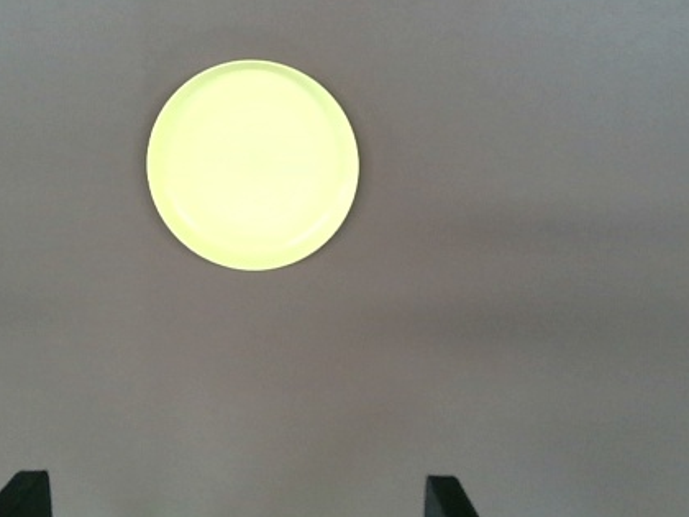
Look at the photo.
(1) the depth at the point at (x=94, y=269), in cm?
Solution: Approximately 57.8 centimeters.
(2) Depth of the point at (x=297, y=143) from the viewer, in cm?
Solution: It's roughly 55.8 centimeters from the lens.
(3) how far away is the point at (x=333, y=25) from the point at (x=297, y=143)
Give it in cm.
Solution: It comes to 10.3 centimeters.
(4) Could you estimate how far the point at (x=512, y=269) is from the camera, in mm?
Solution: 619 millimeters, roughly.
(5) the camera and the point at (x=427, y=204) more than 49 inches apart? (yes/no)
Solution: no
